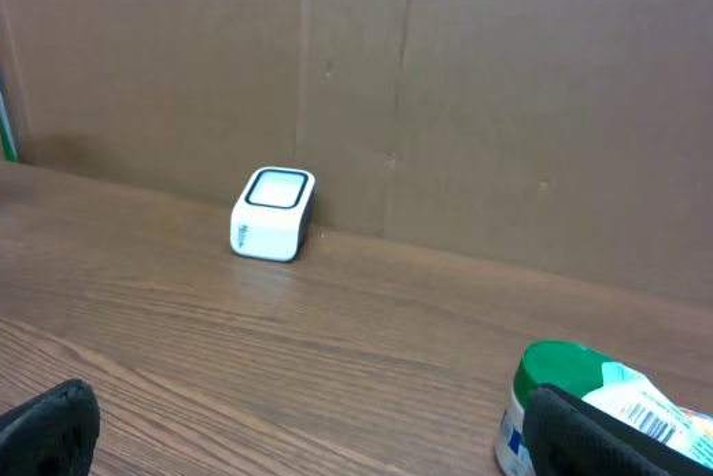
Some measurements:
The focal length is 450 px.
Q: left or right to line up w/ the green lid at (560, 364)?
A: The answer is right.
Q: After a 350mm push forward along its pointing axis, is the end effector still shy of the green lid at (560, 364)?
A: no
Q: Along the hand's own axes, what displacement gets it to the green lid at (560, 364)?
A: It's 153mm right, 114mm down and 149mm forward.
